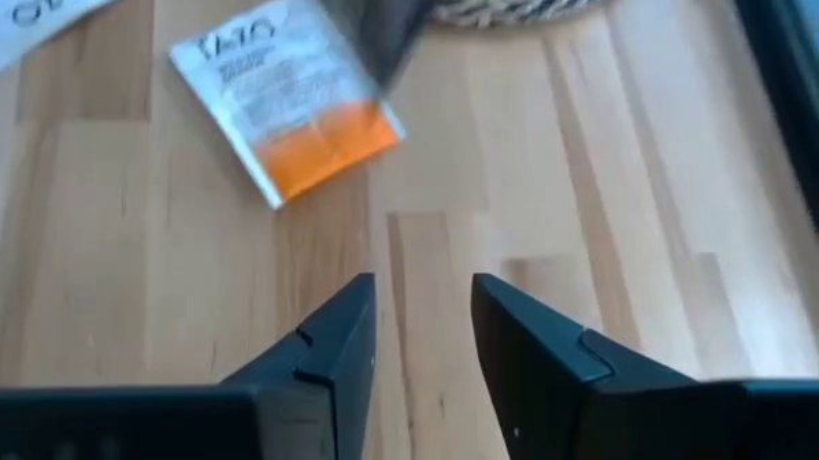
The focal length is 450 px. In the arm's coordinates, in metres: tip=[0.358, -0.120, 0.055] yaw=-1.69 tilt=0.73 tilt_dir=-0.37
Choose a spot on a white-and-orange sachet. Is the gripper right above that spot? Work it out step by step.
White-and-orange sachet: at (292, 104)
Where the gripper would land: (381, 319)
Gap right in the image ≈ -0.038 m
Gap up in the image ≈ 0.082 m
Image right, in the arm's axes = (cos(yaw), sin(yaw)) = (cos(-1.69), sin(-1.69)) = (-0.119, -0.993)
Image up, in the arm's axes = (-sin(yaw), cos(yaw)) = (0.993, -0.119)
Move = gap right · image right + gap up · image up = -0.038 · (-0.119, -0.993) + 0.082 · (0.993, -0.119) = (0.086, 0.028) m
New position = tip + move = (0.358, -0.120) + (0.086, 0.028) = (0.444, -0.092) m
Distance to move = √(0.086² + 0.028²) = 0.090 m
Lined up (within 0.02 m)? 0.090 ≥ 0.02, so no
